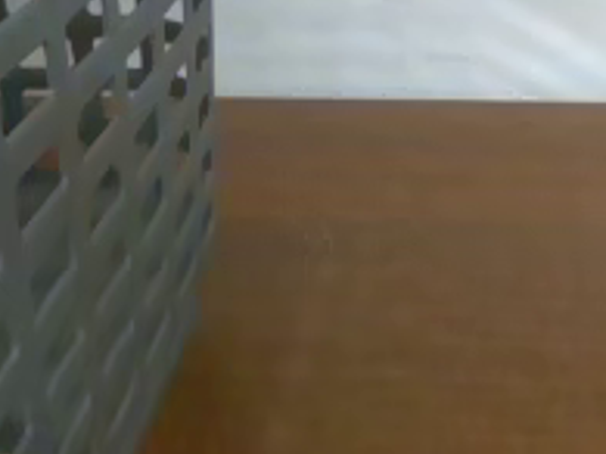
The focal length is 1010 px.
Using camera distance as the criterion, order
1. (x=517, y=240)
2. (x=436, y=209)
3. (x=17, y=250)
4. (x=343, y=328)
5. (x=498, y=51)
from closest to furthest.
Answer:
1. (x=17, y=250)
2. (x=343, y=328)
3. (x=517, y=240)
4. (x=436, y=209)
5. (x=498, y=51)

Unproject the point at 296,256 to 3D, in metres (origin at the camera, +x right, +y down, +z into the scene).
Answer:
(-0.002, 0.014, 0.473)

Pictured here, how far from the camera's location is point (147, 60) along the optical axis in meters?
0.310

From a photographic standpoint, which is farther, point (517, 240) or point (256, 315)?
point (517, 240)

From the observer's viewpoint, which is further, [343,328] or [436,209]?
[436,209]

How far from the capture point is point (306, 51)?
25.06 inches

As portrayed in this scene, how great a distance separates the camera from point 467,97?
0.617 metres

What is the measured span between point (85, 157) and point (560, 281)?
244 millimetres

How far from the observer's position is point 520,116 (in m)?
0.585

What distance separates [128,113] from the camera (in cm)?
29.4

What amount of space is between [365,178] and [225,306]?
0.127m

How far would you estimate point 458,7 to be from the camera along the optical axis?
601 mm

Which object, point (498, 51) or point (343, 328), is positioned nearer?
point (343, 328)

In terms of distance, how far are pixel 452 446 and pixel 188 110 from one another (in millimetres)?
148

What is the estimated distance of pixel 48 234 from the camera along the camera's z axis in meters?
0.245

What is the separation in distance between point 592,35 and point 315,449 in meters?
0.347

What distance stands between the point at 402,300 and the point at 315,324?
40 millimetres

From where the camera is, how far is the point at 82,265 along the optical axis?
27.1 cm

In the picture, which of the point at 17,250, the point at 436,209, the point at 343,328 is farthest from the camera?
the point at 436,209

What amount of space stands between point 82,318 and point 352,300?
0.180 m

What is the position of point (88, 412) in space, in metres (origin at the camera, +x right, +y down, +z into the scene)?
(-0.058, 0.051, 0.288)

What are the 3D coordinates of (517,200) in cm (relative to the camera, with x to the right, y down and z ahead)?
(10.8, -1.3, 50.0)

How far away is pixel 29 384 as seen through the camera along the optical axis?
0.803 feet
